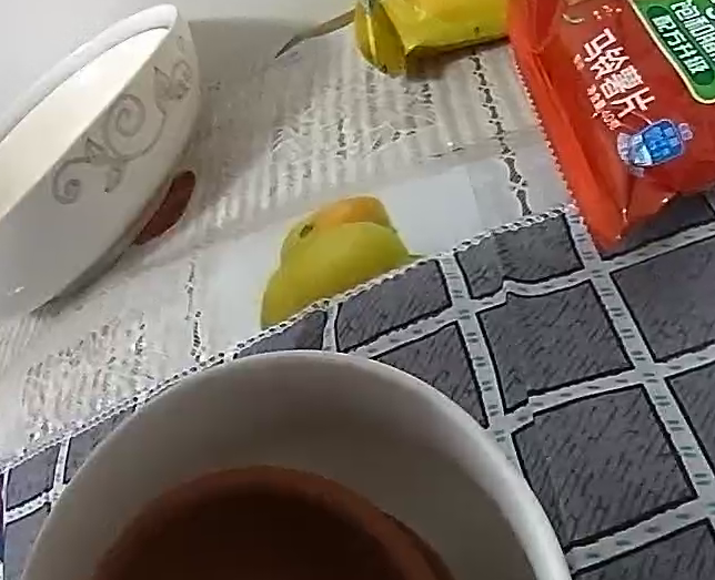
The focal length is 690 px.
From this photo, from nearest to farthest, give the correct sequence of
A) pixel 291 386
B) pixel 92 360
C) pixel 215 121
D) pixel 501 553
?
pixel 501 553, pixel 291 386, pixel 92 360, pixel 215 121

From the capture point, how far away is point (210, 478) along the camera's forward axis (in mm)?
124

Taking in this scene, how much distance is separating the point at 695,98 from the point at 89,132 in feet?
0.721

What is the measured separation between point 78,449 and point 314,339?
108mm

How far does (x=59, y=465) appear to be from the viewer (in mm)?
244

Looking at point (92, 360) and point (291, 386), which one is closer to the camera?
point (291, 386)

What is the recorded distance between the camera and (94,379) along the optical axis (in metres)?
0.262

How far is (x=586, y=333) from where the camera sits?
0.171 metres

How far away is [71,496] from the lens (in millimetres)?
139

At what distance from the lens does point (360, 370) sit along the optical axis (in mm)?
120

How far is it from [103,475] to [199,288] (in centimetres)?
12.3

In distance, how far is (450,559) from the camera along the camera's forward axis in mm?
117

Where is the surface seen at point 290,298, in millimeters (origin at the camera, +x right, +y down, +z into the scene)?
(-23, 2, 231)

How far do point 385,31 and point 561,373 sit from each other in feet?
0.577

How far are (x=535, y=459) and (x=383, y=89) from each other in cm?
20.6

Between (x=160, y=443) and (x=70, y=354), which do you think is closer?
(x=160, y=443)

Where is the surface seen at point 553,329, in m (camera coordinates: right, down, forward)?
(0.052, 0.010, 0.175)

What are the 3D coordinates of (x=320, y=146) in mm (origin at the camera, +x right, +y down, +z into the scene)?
(-18, -62, 295)

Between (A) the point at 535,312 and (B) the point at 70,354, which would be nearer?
(A) the point at 535,312

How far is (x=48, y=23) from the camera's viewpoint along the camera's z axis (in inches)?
15.35

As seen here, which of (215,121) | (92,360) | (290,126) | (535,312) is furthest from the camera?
(215,121)

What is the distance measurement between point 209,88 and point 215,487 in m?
0.335

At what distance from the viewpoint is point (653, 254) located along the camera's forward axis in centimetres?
17.9
